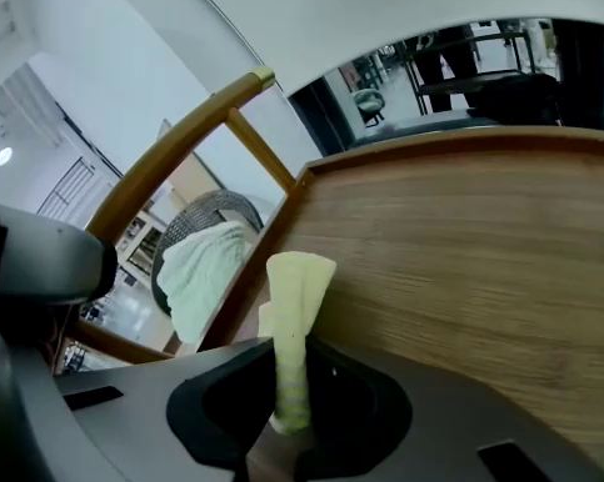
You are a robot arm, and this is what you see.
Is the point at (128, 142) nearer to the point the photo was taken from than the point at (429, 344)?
no
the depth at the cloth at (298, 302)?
approx. 3.8 in
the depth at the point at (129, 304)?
approx. 72.7 in
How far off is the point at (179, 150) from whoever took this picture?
approx. 5.0 in
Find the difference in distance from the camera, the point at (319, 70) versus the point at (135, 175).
approx. 11.9 in
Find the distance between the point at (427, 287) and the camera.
approx. 3.5 in
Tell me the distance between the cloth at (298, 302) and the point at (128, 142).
approx. 62.3 in
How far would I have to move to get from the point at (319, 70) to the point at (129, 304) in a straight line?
approx. 117.6 in
